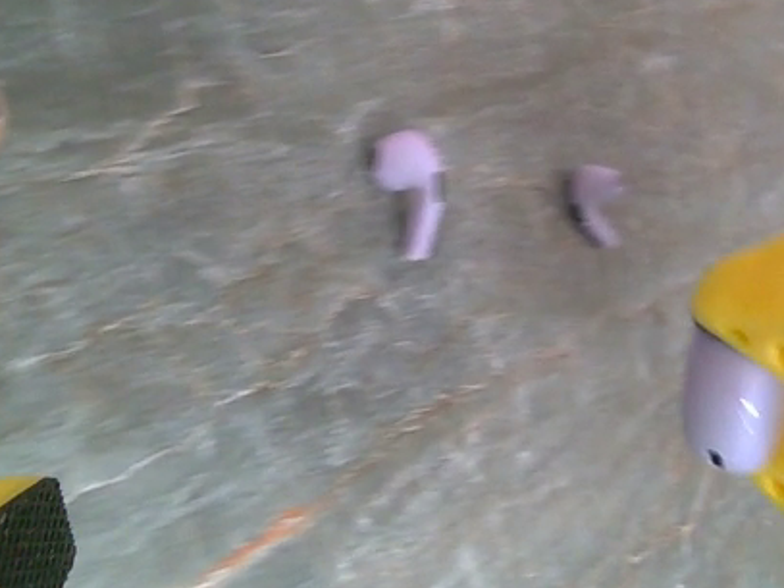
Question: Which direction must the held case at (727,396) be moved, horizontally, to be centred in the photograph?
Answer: Left.

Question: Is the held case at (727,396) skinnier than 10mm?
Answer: No.

